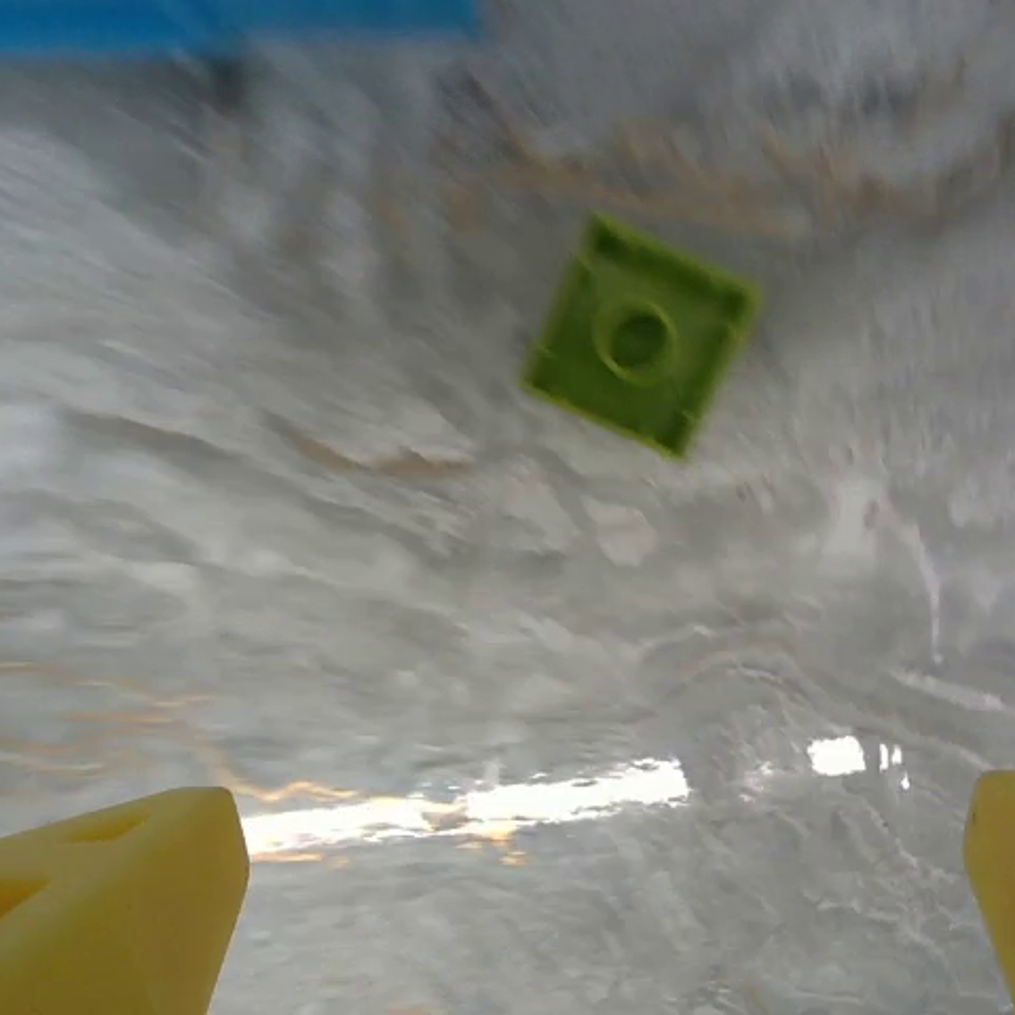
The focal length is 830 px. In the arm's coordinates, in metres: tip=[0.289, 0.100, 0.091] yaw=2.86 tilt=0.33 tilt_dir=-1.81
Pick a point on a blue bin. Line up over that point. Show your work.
Blue bin: at (81, 32)
Going straight down, the gripper lands at: (606, 637)
Gap right in the picture ≈ -0.085 m
Gap up in the picture ≈ 0.112 m
Picture right, in the arm's axes = (cos(yaw), sin(yaw)) = (cos(2.86), sin(2.86)) = (-0.961, 0.278)
Picture up, in the arm's axes = (-sin(yaw), cos(yaw)) = (-0.278, -0.961)
Move = gap right · picture right + gap up · picture up = -0.085 · (-0.961, 0.278) + 0.112 · (-0.278, -0.961) = (0.051, -0.131) m
Target = tip + move = (0.289, 0.100) + (0.051, -0.131) = (0.340, -0.031) m
Length of the move = √(0.051² + (-0.131)²) = 0.141 m
Lined up before moving (within 0.02 m)? 0.141 ≥ 0.02, so no
